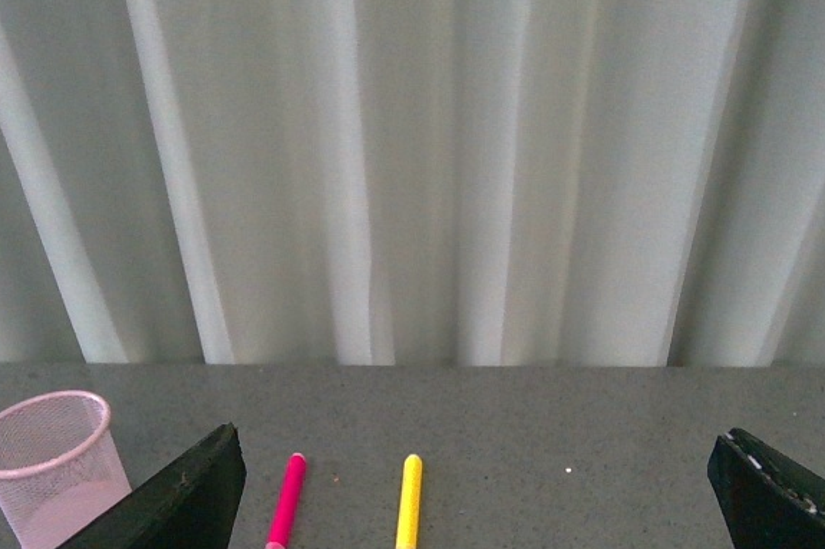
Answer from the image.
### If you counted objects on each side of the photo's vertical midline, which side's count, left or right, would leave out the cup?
right

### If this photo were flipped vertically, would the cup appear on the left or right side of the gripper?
left

